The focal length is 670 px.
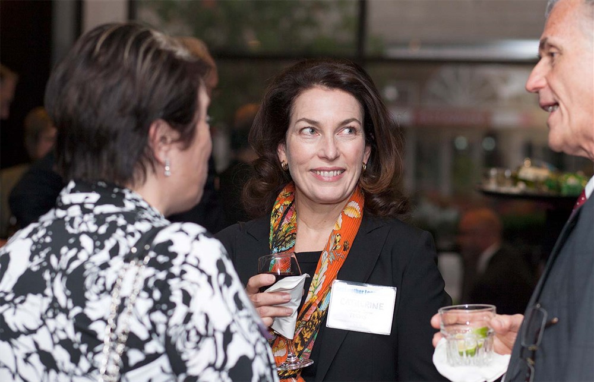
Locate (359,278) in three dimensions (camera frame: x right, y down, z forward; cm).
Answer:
(22, 31, 241)

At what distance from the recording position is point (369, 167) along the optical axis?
2.78 m

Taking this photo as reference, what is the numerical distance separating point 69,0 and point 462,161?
4.94 m

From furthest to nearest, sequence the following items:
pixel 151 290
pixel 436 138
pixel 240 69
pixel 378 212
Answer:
pixel 436 138
pixel 240 69
pixel 378 212
pixel 151 290

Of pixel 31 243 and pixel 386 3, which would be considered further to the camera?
pixel 386 3

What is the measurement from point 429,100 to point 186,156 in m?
7.11

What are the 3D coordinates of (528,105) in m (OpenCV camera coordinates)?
(2.88, -1.06, 8.36)

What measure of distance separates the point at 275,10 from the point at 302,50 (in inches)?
19.8

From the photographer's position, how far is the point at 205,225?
3.53m

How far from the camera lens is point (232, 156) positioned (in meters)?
5.23

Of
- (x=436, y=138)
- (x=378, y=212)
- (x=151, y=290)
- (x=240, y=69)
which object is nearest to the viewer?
(x=151, y=290)

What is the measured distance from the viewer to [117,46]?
4.47ft

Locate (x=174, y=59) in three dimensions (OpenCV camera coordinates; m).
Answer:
(-0.25, -0.27, 1.39)

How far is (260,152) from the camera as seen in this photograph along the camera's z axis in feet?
9.64

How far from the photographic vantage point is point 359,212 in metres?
2.59

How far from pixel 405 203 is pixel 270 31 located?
485 centimetres

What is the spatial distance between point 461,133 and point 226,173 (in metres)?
5.01

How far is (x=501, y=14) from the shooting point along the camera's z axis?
7.44 m

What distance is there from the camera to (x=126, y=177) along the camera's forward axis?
1.37 m

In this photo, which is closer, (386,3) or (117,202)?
(117,202)

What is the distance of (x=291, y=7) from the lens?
23.4 feet

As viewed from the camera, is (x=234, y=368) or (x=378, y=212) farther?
(x=378, y=212)

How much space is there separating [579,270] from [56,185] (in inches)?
120
